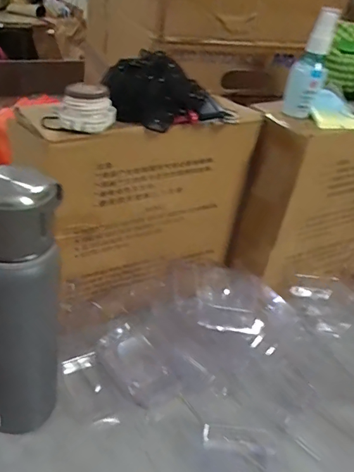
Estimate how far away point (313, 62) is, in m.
0.503
